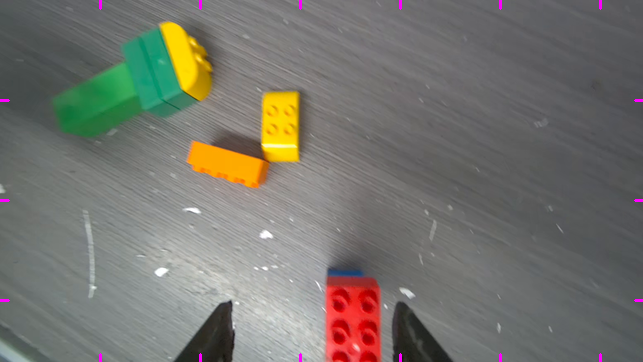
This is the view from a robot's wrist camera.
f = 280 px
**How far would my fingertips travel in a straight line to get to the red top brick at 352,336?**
The gap is 8.5 centimeters.

